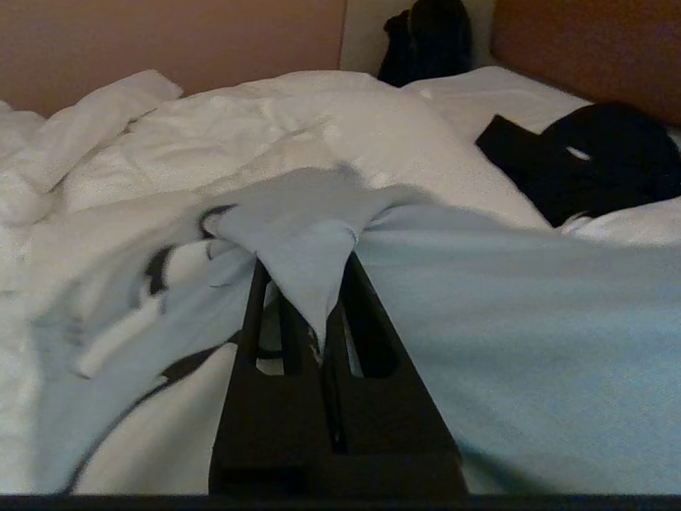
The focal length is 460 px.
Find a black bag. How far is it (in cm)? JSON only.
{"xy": [428, 54], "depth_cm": 173.2}
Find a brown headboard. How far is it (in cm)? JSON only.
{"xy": [629, 50], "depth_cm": 119.8}
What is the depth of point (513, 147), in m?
1.16
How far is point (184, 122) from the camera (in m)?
1.32
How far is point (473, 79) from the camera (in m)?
1.53
